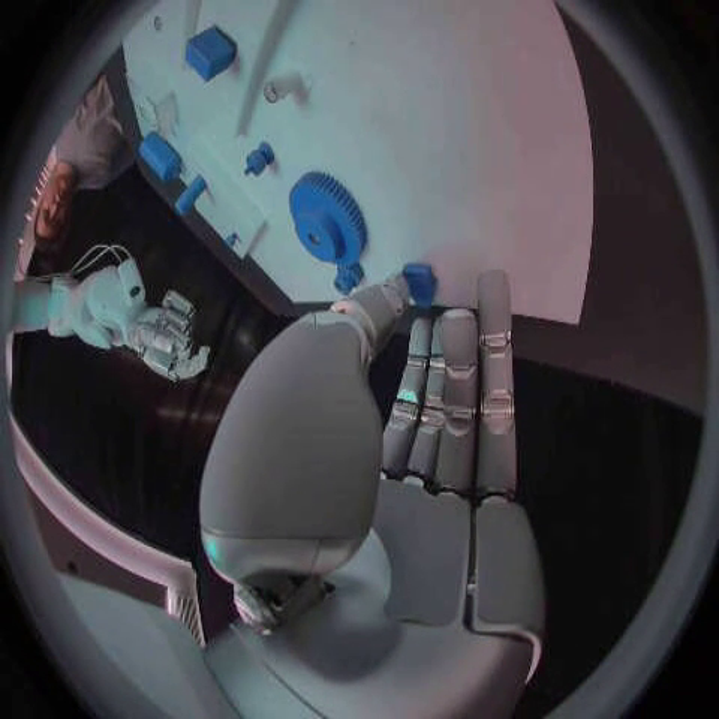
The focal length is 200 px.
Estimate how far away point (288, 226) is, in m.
0.171
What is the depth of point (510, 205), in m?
0.065
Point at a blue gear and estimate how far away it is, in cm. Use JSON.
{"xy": [330, 225], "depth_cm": 11.7}
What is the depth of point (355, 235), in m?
0.122
